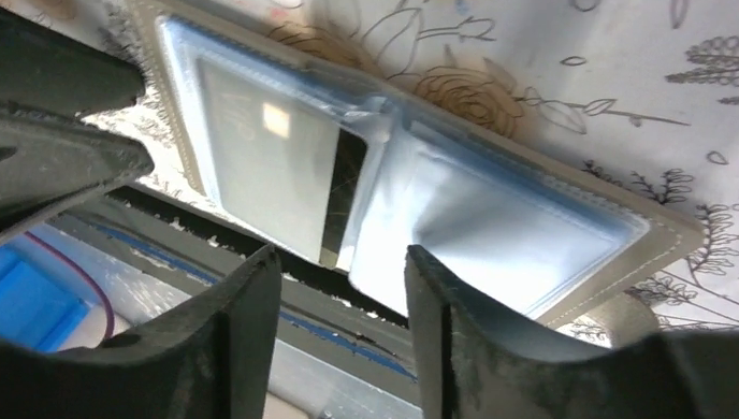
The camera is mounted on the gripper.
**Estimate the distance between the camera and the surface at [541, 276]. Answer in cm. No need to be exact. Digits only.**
13

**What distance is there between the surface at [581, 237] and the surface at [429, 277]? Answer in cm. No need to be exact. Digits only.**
4

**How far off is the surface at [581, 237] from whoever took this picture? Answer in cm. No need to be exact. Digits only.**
12

